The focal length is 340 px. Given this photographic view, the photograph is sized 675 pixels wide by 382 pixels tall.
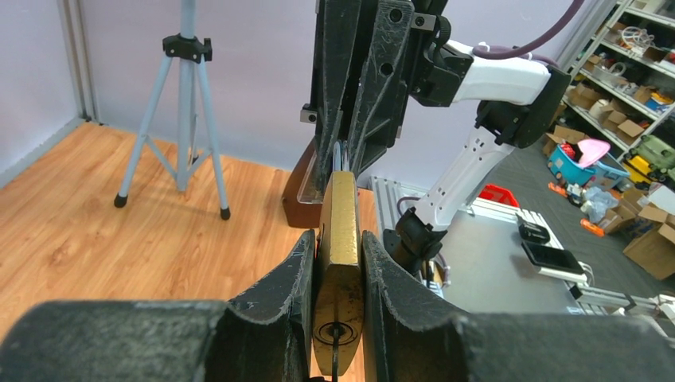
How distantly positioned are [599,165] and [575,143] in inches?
18.76

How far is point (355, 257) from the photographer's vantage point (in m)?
0.101

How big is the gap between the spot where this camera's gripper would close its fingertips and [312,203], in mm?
562

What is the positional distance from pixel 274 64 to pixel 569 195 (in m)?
3.451

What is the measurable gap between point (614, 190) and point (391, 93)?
4255mm

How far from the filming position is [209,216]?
2.253ft

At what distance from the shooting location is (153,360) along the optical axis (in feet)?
0.102

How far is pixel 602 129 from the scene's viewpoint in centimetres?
396.0

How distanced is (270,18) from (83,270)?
573 millimetres

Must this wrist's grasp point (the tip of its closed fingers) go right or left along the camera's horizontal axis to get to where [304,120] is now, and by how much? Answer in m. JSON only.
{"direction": "left", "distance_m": 0.030}

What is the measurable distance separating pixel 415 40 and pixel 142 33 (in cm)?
72.5

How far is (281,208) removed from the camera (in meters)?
0.767

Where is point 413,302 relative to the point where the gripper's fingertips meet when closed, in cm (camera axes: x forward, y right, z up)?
(-7.5, 1.6, -0.6)

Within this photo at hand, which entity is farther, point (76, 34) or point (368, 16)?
point (76, 34)

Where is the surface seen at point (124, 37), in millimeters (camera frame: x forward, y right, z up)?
(728, -469, 336)

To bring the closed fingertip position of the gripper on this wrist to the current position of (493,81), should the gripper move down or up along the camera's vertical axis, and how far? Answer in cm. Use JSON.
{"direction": "up", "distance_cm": 15.6}

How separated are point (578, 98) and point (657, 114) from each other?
0.862 meters

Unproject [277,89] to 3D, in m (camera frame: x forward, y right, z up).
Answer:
(0.807, -0.156, 0.246)

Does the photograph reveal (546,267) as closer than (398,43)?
No

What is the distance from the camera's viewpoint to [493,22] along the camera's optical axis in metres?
0.732

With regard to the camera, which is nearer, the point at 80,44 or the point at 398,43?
the point at 398,43

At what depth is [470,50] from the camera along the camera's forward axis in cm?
40.2

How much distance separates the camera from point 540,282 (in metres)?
0.847

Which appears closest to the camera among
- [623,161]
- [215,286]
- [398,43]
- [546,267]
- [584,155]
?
[398,43]

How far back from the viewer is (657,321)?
851mm

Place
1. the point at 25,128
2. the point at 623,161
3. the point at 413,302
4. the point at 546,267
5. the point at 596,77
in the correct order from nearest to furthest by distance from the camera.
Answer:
the point at 413,302
the point at 25,128
the point at 546,267
the point at 623,161
the point at 596,77

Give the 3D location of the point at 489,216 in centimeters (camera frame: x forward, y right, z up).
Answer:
(100.9, 42.9, -6.7)
